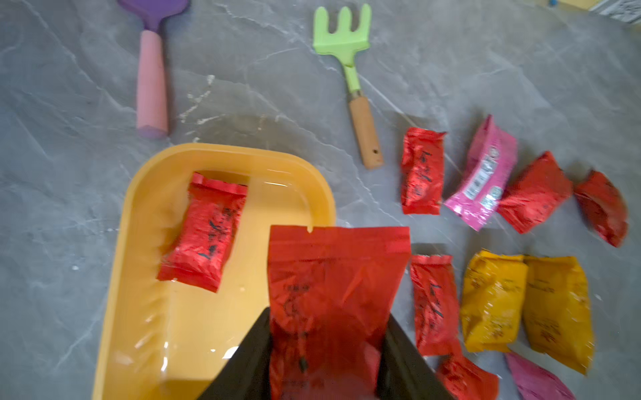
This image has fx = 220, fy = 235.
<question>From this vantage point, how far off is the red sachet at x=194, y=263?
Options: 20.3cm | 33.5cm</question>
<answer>20.3cm</answer>
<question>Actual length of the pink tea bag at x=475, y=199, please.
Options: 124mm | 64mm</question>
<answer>124mm</answer>
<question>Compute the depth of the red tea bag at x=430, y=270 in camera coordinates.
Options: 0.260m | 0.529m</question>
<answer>0.260m</answer>
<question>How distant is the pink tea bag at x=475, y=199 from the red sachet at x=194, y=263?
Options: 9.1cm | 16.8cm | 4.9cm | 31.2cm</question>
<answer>31.2cm</answer>
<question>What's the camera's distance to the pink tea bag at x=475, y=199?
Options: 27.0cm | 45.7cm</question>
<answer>27.0cm</answer>
